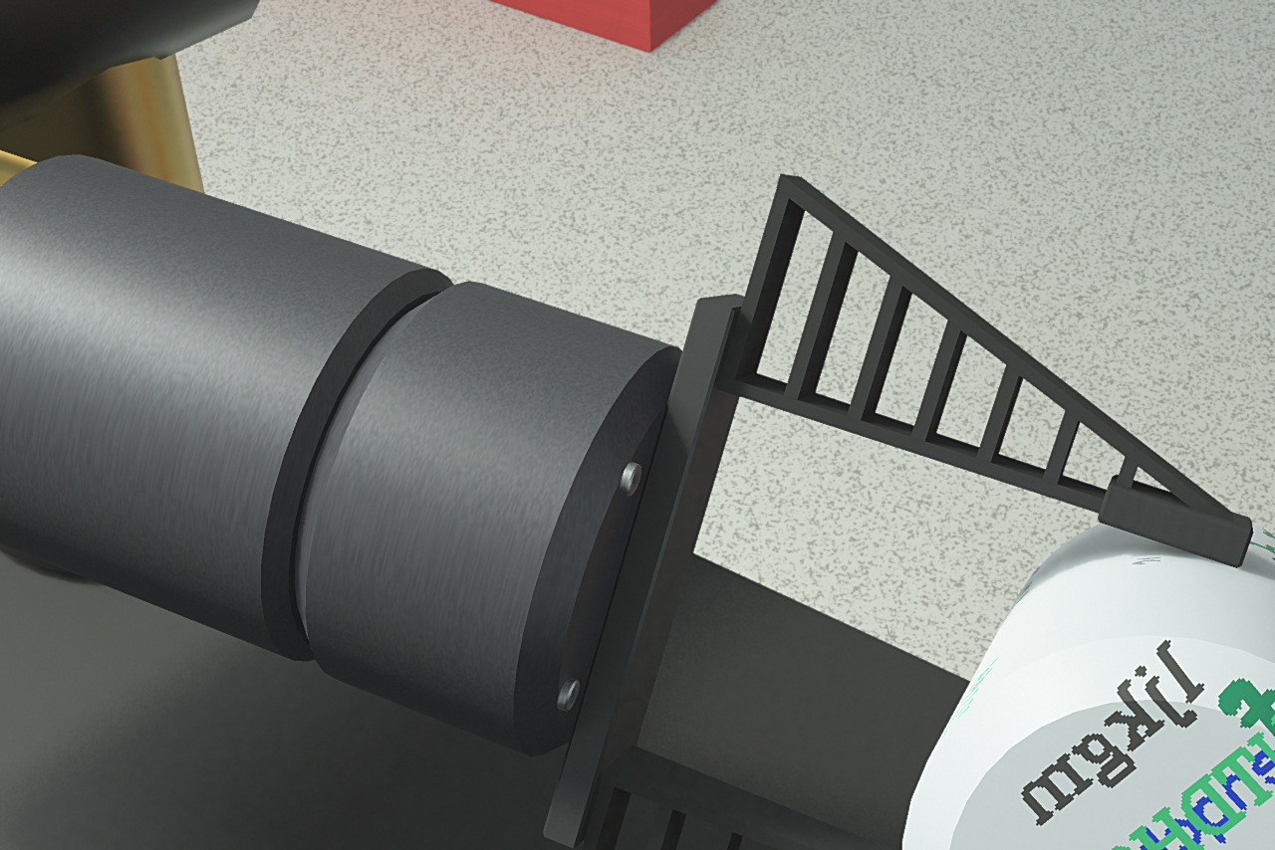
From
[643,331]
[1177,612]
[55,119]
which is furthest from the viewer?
[643,331]

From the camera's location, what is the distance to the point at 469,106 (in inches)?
74.62

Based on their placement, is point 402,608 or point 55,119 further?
point 55,119

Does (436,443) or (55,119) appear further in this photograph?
(55,119)

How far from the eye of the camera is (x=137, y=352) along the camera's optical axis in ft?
0.907

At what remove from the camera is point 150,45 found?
411mm

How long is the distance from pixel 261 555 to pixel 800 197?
0.096 metres

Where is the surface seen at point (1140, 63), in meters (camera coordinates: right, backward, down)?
(0.529, -1.932, -0.381)

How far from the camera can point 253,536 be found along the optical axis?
27.2 cm

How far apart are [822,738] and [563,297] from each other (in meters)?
1.237

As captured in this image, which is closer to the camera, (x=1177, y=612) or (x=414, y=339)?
(x=1177, y=612)

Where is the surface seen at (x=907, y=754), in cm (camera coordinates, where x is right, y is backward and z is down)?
(6.3, -42.7, 7.7)

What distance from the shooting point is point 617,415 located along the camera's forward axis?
0.265 metres

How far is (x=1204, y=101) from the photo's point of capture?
1.874 meters

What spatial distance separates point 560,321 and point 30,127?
18.3 centimetres

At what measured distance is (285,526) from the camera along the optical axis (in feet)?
0.892

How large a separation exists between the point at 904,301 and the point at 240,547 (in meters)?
0.106

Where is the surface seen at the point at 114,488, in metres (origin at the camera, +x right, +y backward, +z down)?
(-0.079, -0.278, 0.010)

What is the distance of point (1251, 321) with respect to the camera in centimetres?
160.2

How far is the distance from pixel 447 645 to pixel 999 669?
0.271 feet

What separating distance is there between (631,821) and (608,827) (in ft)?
0.410

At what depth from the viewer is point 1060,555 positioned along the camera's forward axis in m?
0.299

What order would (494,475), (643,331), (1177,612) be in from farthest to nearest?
(643,331) > (494,475) > (1177,612)
